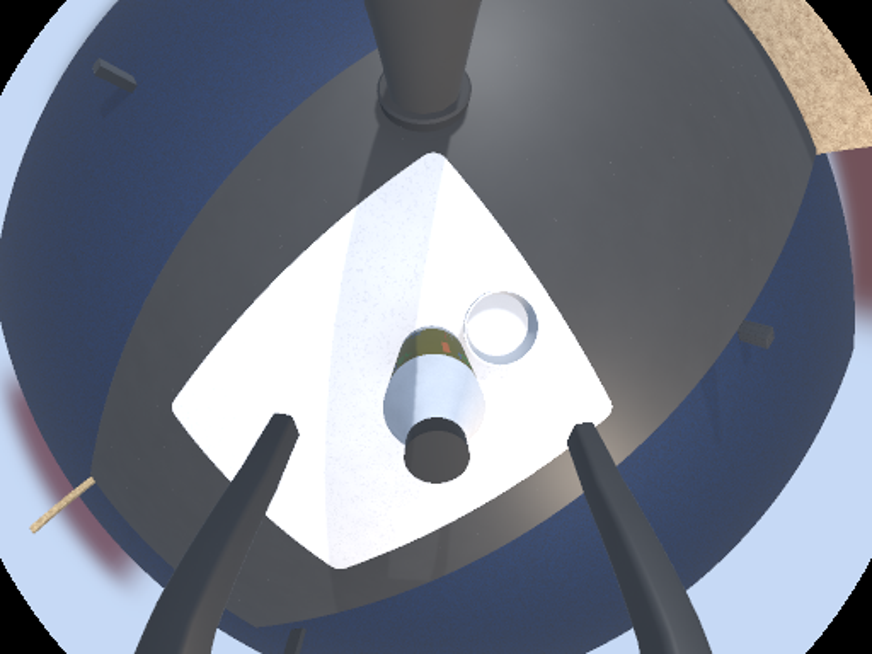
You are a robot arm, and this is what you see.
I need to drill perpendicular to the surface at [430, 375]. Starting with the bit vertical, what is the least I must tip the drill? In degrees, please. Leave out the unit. 61
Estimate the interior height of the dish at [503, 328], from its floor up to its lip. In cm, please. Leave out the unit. 1.8
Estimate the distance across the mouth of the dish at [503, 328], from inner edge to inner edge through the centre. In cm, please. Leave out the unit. 6.6
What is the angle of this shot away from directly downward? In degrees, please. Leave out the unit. 11
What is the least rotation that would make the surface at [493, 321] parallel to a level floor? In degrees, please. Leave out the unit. 0
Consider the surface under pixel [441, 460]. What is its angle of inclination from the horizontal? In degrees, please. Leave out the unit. 0
